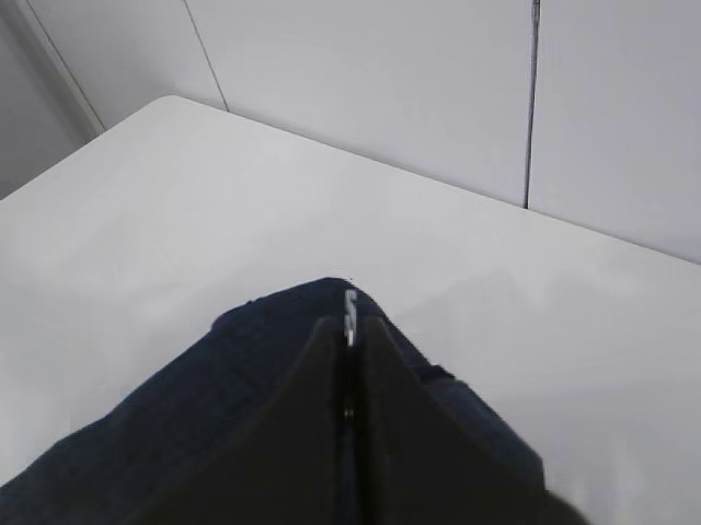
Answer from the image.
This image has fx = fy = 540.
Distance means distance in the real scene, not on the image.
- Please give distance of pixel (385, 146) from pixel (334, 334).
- 44.5 cm
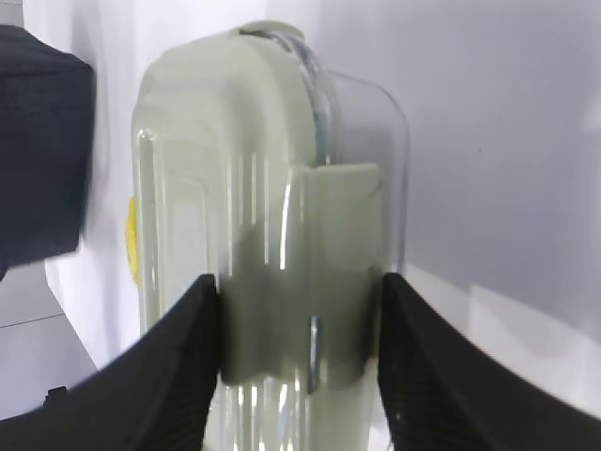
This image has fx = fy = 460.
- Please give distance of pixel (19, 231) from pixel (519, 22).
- 39.7 cm
